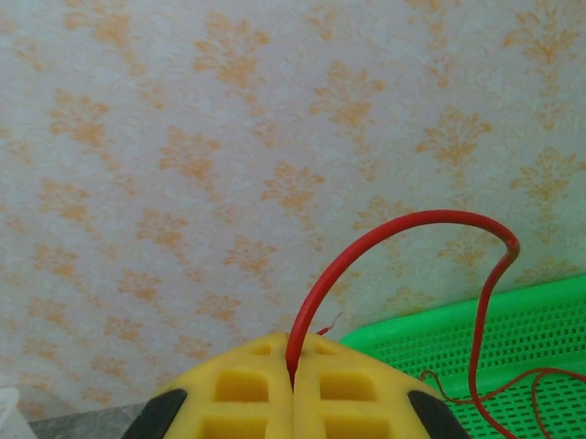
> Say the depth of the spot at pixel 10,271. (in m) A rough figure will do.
Maybe 0.41 m.
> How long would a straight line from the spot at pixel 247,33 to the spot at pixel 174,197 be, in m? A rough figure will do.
About 0.16 m.
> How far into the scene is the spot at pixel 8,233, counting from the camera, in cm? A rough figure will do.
Approximately 38 cm.
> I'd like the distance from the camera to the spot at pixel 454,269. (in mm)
Roughly 372 mm from the viewpoint.
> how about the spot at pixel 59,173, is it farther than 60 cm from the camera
No
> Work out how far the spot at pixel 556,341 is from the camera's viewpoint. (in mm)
The depth is 376 mm.
